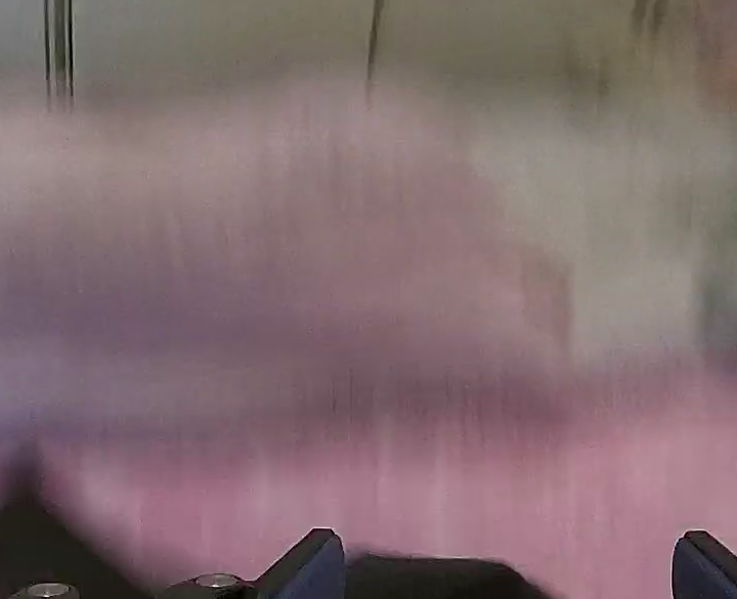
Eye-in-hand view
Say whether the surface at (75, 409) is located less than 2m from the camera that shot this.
Yep.
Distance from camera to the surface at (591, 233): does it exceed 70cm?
Yep.
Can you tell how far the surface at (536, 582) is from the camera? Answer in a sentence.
From where the picture was taken, the surface at (536, 582) is about 79.2cm away.
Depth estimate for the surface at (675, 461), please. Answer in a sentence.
The range from the camera to the surface at (675, 461) is 96.2cm.
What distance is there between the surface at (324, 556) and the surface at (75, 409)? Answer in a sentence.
The estimated distance from the surface at (75, 409) to the surface at (324, 556) is 74.8cm.
